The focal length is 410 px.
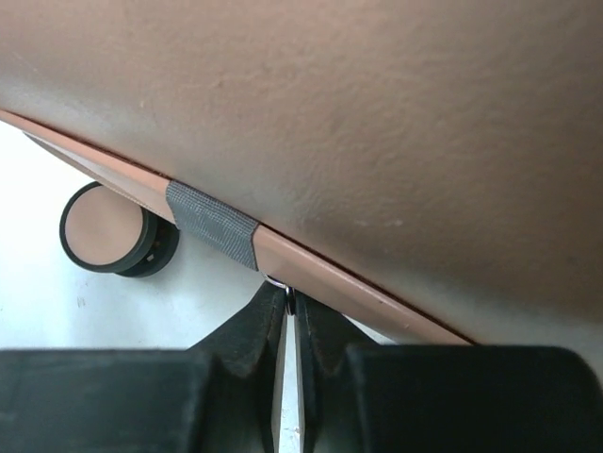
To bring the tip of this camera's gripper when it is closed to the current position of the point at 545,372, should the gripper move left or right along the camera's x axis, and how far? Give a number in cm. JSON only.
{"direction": "right", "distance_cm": 2.4}

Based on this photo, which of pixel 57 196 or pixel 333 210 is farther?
pixel 57 196

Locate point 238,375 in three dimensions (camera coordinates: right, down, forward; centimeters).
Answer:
(-0.6, 1.5, 4.2)

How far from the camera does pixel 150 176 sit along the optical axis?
11.4 cm

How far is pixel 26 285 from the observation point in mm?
303

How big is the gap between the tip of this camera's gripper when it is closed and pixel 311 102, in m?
0.093

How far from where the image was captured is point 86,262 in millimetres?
226

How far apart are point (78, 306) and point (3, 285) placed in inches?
3.19

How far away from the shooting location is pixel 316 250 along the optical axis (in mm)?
97

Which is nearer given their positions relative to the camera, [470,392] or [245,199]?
[470,392]

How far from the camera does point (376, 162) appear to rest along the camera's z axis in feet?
0.214

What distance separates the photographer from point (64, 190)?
0.322 meters

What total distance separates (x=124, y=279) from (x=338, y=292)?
0.221m

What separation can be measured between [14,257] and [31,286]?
3.5cm

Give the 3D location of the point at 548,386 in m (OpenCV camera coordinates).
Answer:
(0.019, 0.013, 0.032)

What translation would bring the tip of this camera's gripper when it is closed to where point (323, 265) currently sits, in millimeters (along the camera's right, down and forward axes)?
(9, -9, -52)

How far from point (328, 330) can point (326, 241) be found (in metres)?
0.020

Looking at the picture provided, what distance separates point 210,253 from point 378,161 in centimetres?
21.0

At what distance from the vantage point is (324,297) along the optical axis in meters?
0.103

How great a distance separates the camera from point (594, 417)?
0.031m

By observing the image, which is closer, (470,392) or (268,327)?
(470,392)

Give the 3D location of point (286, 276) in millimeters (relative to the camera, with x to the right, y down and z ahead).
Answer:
(-4, 13, 107)

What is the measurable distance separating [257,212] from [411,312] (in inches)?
1.71

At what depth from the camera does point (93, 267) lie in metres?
0.225

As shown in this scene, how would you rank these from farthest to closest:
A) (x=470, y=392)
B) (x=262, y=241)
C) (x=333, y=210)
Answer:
(x=262, y=241) → (x=333, y=210) → (x=470, y=392)

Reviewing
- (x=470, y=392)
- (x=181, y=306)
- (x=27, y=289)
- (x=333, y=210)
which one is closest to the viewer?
(x=470, y=392)

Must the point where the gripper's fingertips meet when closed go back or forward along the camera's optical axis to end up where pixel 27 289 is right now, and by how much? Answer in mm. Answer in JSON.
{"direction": "forward", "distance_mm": 153}
